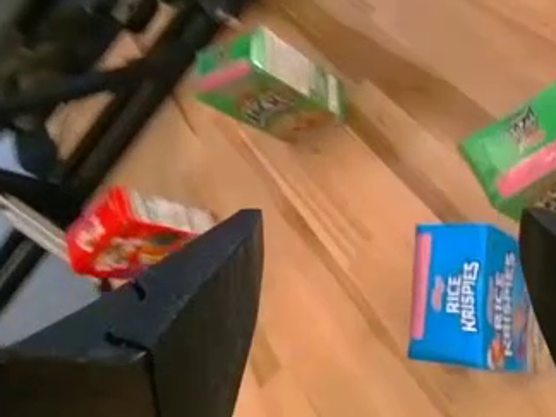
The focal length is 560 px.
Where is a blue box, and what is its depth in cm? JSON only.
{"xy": [472, 292], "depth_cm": 27.6}
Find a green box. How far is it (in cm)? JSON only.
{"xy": [541, 151], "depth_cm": 28.1}
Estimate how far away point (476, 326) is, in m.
0.271
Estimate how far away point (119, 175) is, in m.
0.683
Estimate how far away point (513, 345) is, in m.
0.309
